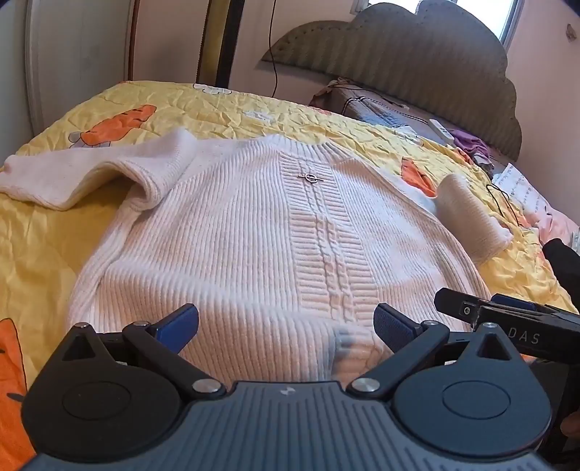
For this image, determine the depth of the point @ x=309, y=178. Give it in cm. Answer: About 38.0 cm.
depth from camera for the white ribbed knit sweater @ x=254, y=232
Give it in cm. Answer: About 27.6 cm.
the depth at the spot at pixel x=475, y=74 in cm? Answer: About 114.7 cm.
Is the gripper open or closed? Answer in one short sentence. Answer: The gripper is open.
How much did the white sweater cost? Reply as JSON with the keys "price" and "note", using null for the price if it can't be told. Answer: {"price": null, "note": "The photo doesn't show what the sweater cost."}
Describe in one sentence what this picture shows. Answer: A white ribbed knit sweater is spread out on a bed with a yellow sheet patterned with orange flowers, with a grey headboard behind it and two black gripper fingers in the foreground.
